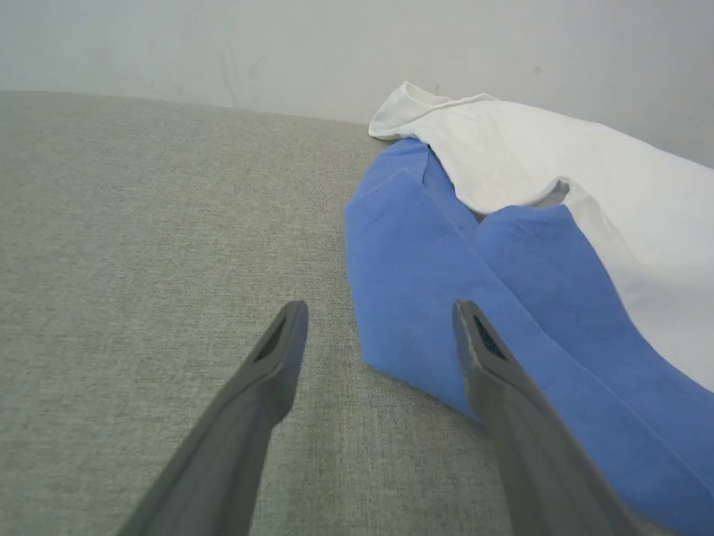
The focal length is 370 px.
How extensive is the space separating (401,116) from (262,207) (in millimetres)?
151

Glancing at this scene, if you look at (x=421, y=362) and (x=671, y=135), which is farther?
(x=671, y=135)

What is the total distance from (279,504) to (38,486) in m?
0.07

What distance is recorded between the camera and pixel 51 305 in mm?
151

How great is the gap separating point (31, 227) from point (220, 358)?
4.93 inches

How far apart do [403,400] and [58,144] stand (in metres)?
0.27

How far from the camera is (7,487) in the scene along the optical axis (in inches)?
4.29

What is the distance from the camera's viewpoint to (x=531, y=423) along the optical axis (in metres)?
0.07

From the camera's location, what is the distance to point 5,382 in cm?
12.9

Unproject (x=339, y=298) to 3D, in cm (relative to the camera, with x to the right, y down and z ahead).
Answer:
(-0.8, 1.3, 16.3)

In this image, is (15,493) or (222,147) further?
(222,147)

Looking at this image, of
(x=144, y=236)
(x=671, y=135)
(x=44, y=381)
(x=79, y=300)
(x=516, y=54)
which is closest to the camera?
(x=44, y=381)

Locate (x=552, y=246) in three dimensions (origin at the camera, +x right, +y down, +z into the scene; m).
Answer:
(0.082, -0.009, 0.149)

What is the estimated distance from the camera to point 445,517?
0.368 feet

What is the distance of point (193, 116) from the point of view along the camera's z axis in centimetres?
31.0

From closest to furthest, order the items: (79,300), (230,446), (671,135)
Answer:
(230,446) → (79,300) → (671,135)

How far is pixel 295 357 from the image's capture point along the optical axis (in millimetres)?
89

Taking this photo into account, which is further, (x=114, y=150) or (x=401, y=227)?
(x=114, y=150)

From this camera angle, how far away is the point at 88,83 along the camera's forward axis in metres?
0.47

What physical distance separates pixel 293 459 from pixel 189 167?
188mm

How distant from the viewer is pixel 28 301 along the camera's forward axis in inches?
6.00

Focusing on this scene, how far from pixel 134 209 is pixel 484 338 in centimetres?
18.8

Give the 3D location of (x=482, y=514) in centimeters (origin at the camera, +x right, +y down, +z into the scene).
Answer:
(3.9, 7.8, 11.3)
